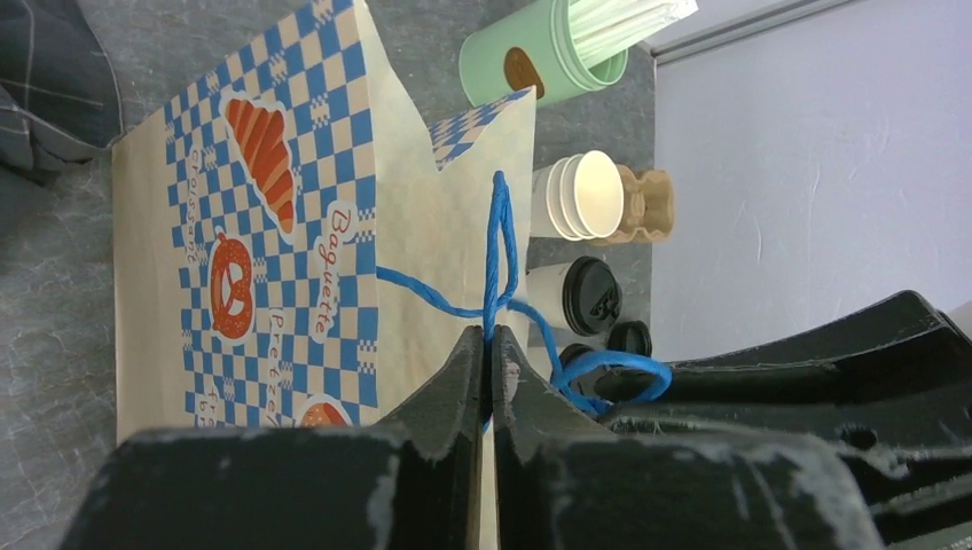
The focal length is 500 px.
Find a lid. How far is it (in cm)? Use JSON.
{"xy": [592, 291], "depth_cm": 53.9}
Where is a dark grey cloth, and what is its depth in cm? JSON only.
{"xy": [59, 86], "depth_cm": 30.6}
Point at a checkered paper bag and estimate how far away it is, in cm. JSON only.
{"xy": [291, 183], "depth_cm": 20.2}
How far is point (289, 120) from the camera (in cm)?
19.9
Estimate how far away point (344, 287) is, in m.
0.186
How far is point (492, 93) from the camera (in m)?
0.549
